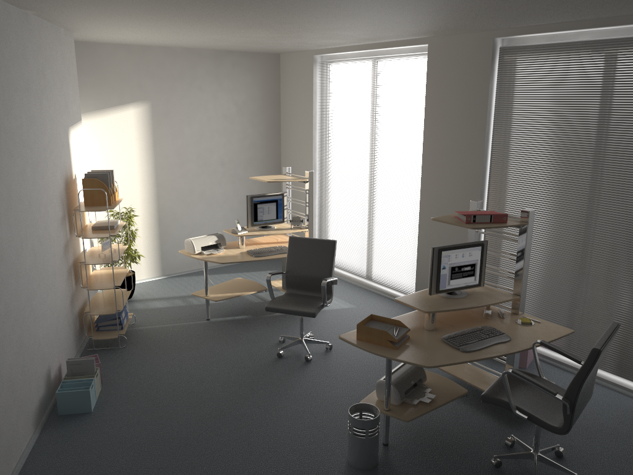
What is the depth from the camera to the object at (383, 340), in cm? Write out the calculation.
Edges: (356, 338), (409, 338)
True size across the view ≈ 37.0 cm
Apparent size = 409 − 356 = 53 px
Focal length ≈ 550 px
Depth = focal length × true size ÷ apparent size = 550 × 37.0 ÷ 53 = 384.0 cm
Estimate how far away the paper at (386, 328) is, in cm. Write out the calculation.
Edges: (365, 323), (405, 333)
True size across the view ≈ 28.9 cm
Apparent size = √((405 − 365)² + (333 − 323)²) = 41 px
Depth = focal length × true size ÷ apparent size = 550 × 28.9 ÷ 41 = 387.7 cm
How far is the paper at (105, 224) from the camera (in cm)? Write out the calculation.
Edges: (92, 225), (118, 224)
True size across the view ≈ 25.7 cm
Apparent size = √((118 − 92)² + (225 − 224)²) = 26 px
Depth = focal length × true size ÷ apparent size = 550 × 25.7 ÷ 26 = 543.7 cm
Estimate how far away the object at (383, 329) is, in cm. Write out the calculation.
Edges: (356, 327), (409, 328)
True size across the view ≈ 37.2 cm
Apparent size = √((409 − 356)² + (328 − 327)²) = 53 px
Depth = focal length × true size ÷ apparent size = 550 × 37.2 ÷ 53 = 386.0 cm
